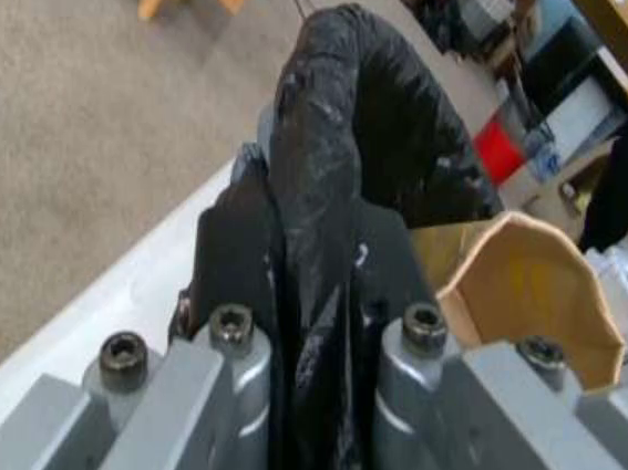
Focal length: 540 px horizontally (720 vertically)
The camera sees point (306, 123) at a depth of 0.099 m.
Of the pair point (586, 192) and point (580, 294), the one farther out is point (586, 192).
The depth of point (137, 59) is 0.993 m.
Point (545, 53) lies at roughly 3.537 m from the camera.
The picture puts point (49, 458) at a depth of 0.063 m.
